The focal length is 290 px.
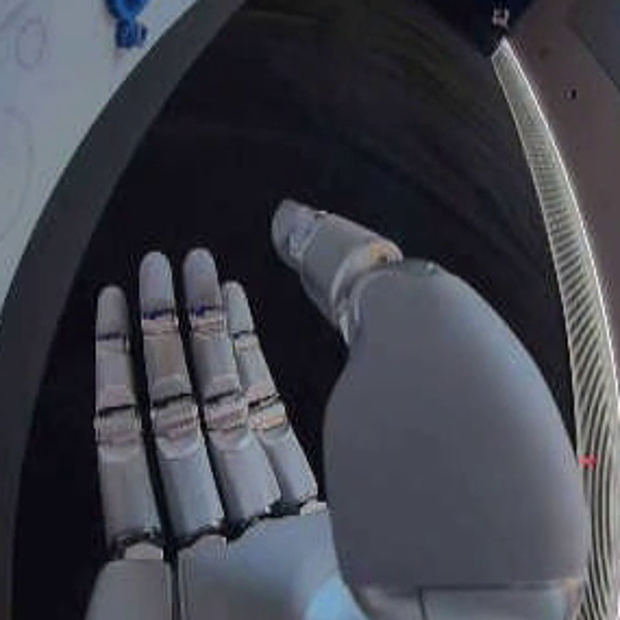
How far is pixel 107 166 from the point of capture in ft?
0.83

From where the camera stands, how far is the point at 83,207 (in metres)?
0.23

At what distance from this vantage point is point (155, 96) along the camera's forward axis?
0.996 ft

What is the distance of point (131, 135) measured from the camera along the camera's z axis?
0.28 metres

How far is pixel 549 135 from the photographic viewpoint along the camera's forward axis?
1.30 m

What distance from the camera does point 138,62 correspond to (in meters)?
0.23

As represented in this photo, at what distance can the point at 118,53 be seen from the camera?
189 mm
